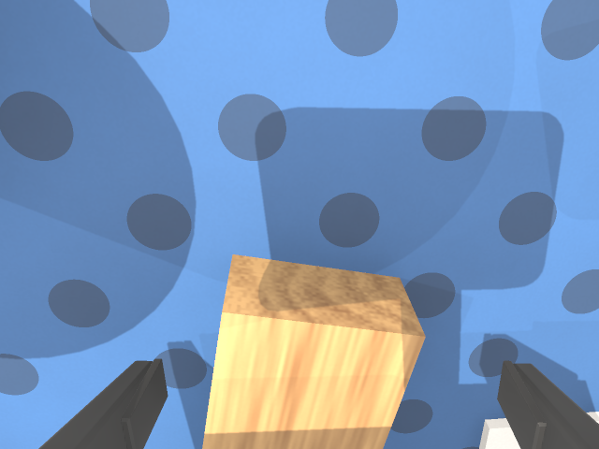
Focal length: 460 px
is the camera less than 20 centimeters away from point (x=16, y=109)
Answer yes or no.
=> yes
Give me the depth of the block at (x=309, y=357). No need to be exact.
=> The block at (x=309, y=357) sits about 9 centimeters away.
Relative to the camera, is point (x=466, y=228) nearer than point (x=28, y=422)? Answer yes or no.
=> yes
